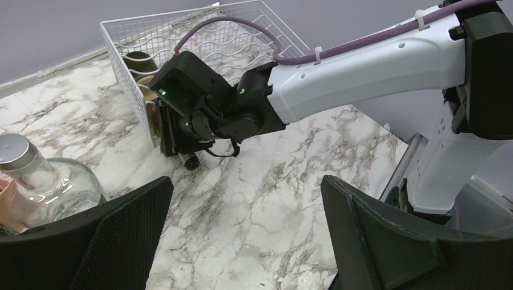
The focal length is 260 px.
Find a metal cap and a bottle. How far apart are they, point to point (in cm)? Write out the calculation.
Metal cap: at (18, 150), depth: about 23.7 cm
Bottle: at (57, 183), depth: about 29.8 cm
Offset across the image: about 4.1 cm
Depth offset = 29.8 - 23.7 = 6.1 cm
Total distance = sqrt(offset across the image^2 + depth offset^2) = sqrt(4.1^2 + 6.1^2) = 7.3 cm
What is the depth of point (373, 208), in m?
0.09
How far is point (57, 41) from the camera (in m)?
0.56
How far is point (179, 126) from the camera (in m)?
0.41
